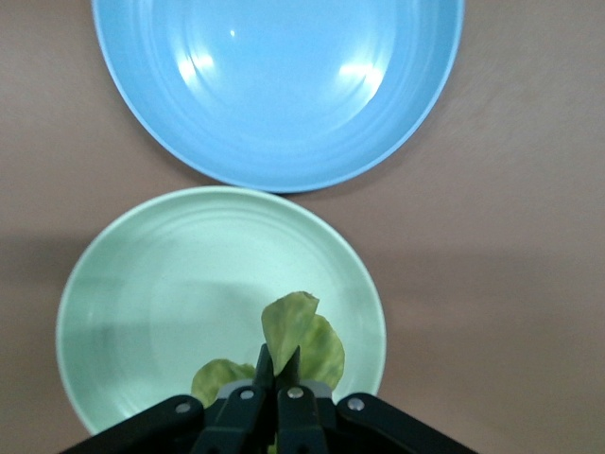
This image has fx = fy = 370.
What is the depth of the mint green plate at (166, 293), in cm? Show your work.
True size ≈ 18.3 cm
Edge pixels: (58, 322), (371, 280)
Size in the image = √((371 − 58)² + (322 − 280)²) = 316 px
Distance from the camera = focal length × true size / size in the image = 370 × 18.3 / 316 = 21.4 cm
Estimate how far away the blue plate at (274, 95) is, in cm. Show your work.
True size ≈ 17.3 cm
Edge pixels: (123, 96), (437, 96)
Size in the image = 437 − 123 = 314 px
Distance from the camera = focal length × true size / size in the image = 370 × 17.3 / 314 = 20.4 cm
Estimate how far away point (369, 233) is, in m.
0.240
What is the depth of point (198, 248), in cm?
22.7
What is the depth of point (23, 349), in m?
0.243
